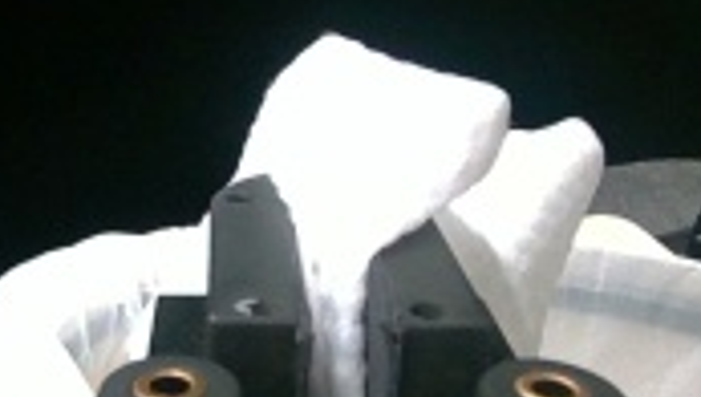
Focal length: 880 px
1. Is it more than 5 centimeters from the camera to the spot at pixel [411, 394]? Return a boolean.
true
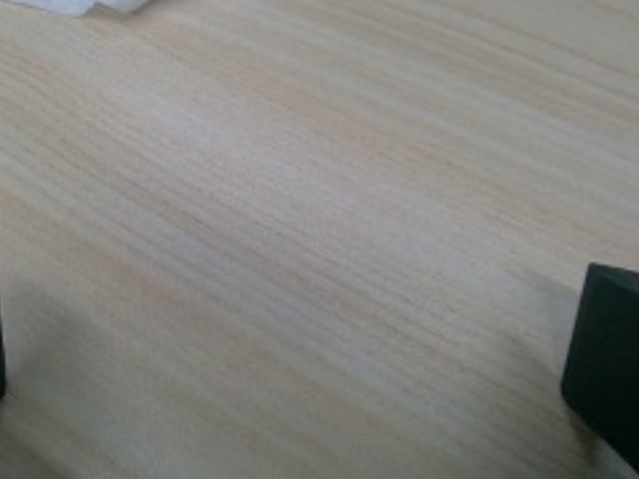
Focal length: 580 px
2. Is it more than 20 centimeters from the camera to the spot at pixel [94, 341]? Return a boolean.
false
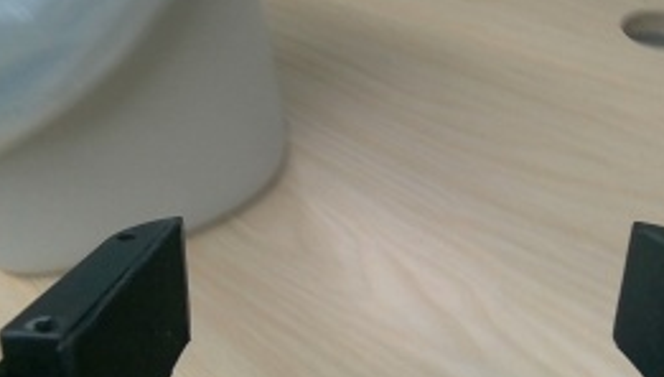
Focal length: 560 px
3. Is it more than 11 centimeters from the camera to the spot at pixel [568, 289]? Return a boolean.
true
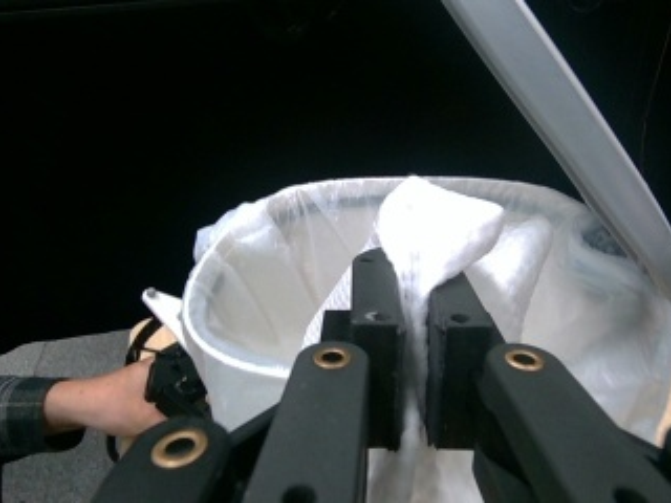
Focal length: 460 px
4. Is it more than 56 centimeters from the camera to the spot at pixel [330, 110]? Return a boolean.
true
